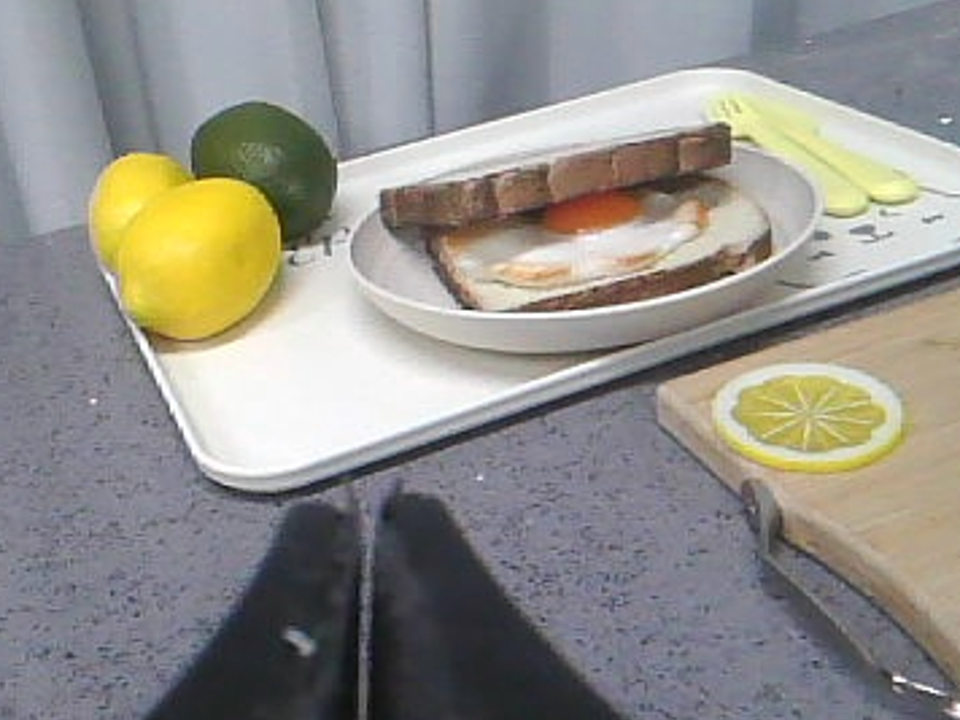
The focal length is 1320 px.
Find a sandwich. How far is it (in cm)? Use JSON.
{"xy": [618, 222], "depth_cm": 54.0}
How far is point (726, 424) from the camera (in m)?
0.430
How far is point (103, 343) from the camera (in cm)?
59.6
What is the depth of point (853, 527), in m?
0.381
